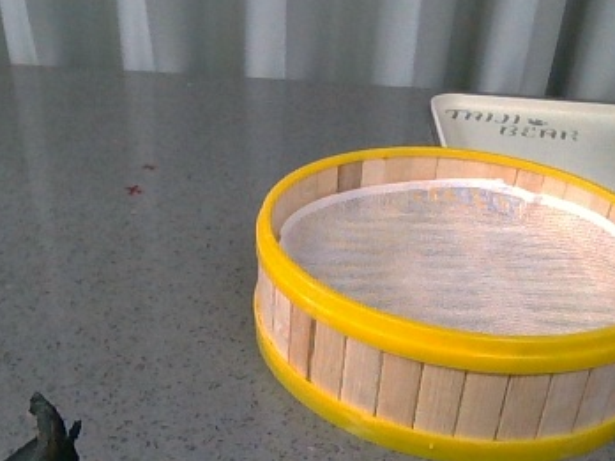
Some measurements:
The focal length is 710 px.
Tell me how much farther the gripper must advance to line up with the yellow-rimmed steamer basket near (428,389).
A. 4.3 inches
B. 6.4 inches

B. 6.4 inches

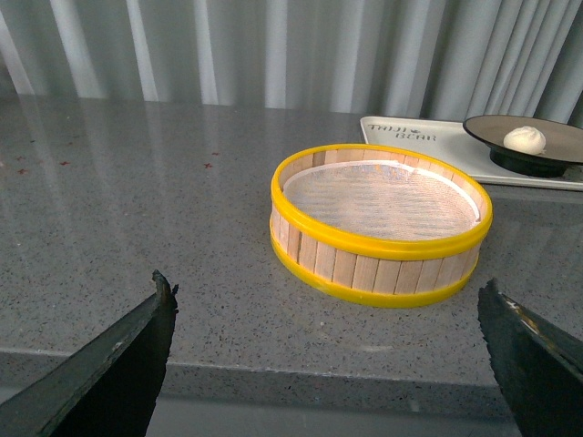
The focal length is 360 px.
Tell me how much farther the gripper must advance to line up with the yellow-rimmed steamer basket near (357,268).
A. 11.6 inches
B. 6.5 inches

B. 6.5 inches

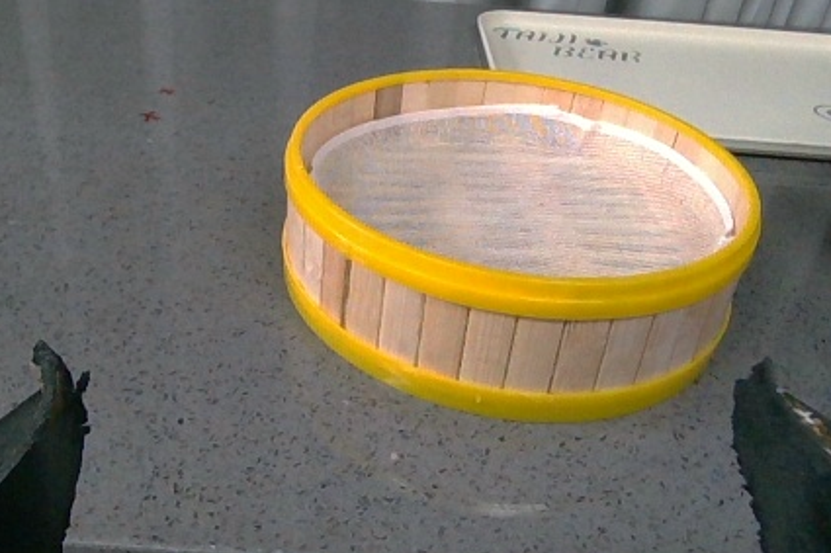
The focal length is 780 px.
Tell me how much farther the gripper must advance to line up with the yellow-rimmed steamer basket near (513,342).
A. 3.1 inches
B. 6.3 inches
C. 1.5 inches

B. 6.3 inches

